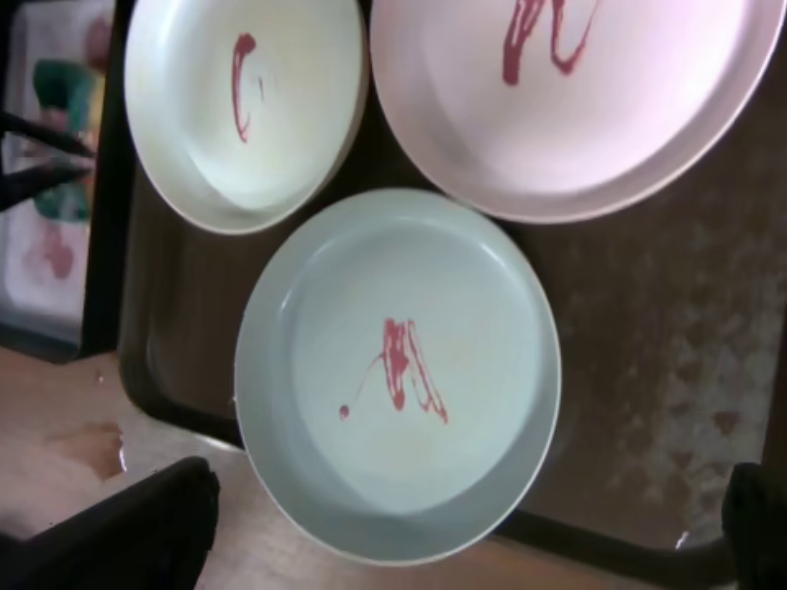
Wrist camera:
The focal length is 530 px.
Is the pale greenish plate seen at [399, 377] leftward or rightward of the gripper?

Left.

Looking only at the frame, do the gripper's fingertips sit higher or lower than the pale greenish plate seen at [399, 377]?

Lower.

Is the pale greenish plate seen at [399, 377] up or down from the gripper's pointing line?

Down.

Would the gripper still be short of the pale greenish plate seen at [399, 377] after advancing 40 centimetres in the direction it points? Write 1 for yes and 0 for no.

0

